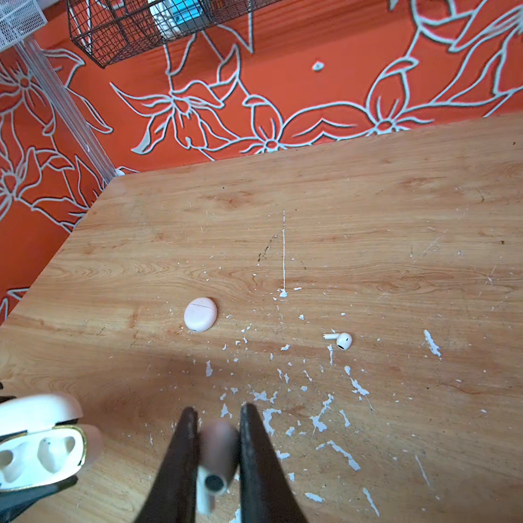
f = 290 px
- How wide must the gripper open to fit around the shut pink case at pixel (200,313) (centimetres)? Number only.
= 5.0
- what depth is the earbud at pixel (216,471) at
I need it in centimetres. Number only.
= 7.5
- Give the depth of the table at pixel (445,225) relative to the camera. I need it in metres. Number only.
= 0.401
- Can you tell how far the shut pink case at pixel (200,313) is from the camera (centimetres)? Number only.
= 42.2
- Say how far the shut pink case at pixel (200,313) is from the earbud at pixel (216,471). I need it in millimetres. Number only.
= 350
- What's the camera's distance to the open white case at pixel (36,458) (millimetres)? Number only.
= 151
